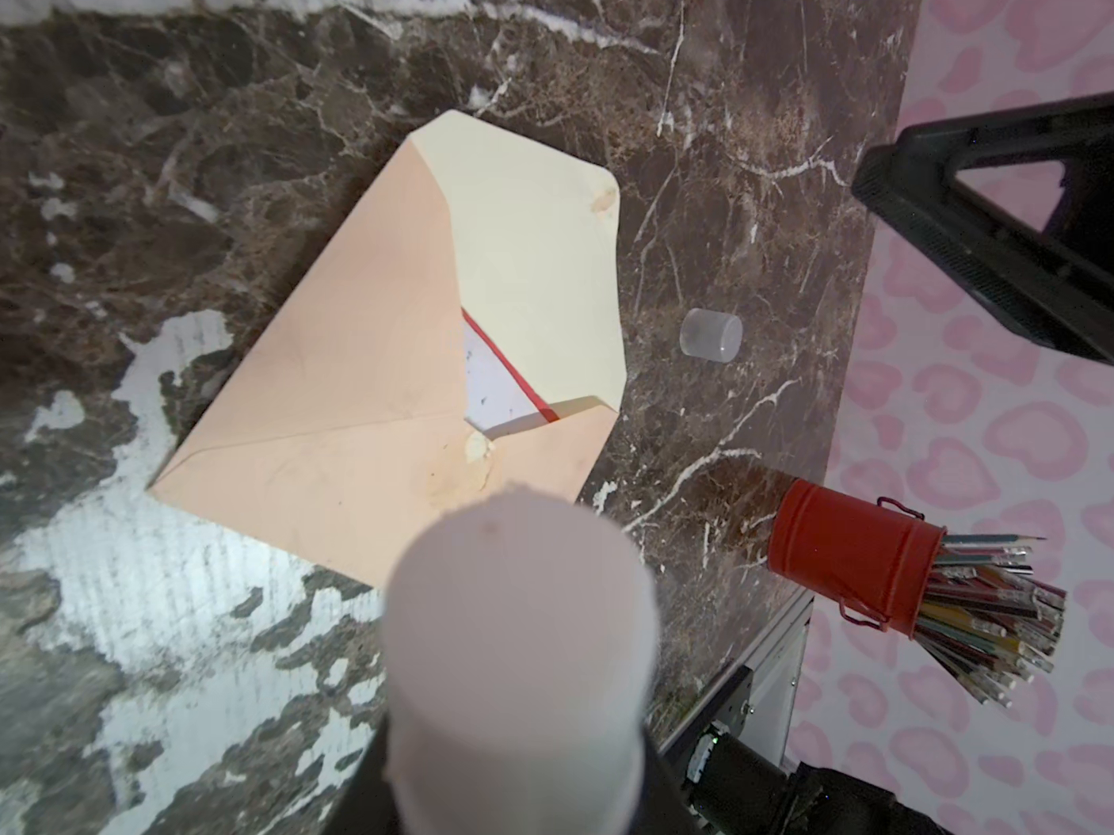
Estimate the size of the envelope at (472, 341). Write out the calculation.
Real size ≈ 17.4 cm
Endpoints: (311, 561), (600, 168)
Apparent size = √((600 - 311)² + (561 - 168)²) = 488 px
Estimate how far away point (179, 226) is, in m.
0.13
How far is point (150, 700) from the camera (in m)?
0.14
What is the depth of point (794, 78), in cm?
33.8
